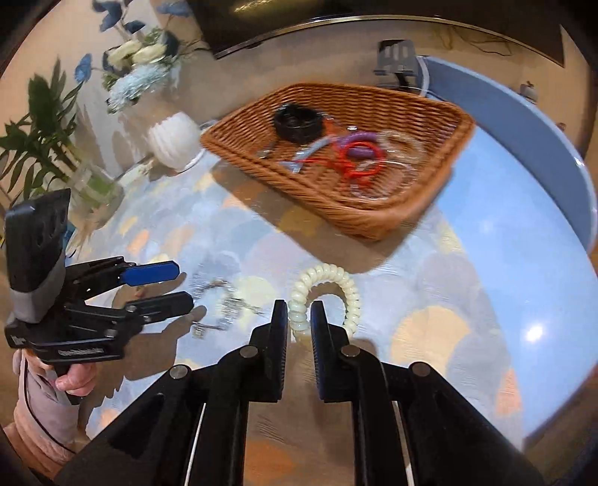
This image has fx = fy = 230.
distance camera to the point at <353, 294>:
15cm
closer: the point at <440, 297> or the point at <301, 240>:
The point at <440, 297>
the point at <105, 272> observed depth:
15cm
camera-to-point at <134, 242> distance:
30cm
